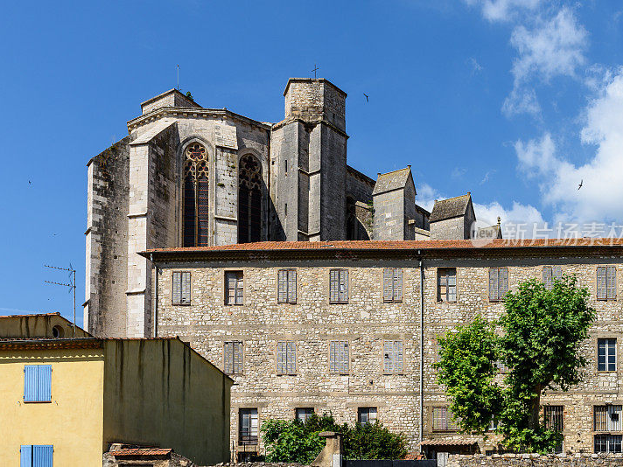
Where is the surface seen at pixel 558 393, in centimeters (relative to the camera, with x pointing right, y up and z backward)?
(968, -629, -3378)

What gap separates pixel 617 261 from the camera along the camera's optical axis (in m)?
34.6

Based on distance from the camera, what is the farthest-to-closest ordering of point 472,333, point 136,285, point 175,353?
point 136,285 > point 472,333 > point 175,353

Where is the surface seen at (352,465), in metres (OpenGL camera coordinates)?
(1.15, -6.57, -24.40)

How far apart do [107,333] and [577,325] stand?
71.9 ft

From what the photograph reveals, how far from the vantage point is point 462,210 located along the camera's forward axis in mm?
46413

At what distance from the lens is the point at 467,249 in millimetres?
34825

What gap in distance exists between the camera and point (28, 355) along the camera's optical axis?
22491 millimetres

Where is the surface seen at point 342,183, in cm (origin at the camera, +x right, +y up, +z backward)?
(167, 271, -4646)

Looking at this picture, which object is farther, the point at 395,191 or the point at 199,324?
the point at 395,191

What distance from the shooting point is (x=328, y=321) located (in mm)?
34904

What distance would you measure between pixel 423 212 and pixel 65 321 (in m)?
30.5

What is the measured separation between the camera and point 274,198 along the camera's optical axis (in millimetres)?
46287

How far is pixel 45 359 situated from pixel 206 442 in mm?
8056

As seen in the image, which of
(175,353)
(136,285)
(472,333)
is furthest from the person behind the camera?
(136,285)

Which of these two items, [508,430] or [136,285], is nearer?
[508,430]

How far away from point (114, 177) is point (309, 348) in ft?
47.2

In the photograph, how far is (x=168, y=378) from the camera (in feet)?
84.9

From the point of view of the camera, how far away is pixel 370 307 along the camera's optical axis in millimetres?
34993

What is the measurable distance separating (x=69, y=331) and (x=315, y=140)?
19124 millimetres

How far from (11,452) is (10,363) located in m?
2.27

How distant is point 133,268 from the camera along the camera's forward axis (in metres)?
41.0
